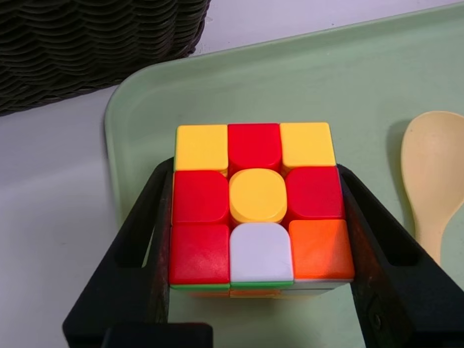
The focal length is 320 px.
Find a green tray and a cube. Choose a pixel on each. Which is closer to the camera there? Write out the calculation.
Green tray: at (447, 58), depth ≈ 20.1 cm
Cube: at (253, 138), depth ≈ 12.4 cm
Depths: 12.4 < 20.1
Closer: cube
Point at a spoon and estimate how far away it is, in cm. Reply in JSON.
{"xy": [445, 143], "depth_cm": 16.5}
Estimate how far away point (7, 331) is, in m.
0.141
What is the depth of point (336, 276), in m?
0.101
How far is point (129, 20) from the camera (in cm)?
14.2
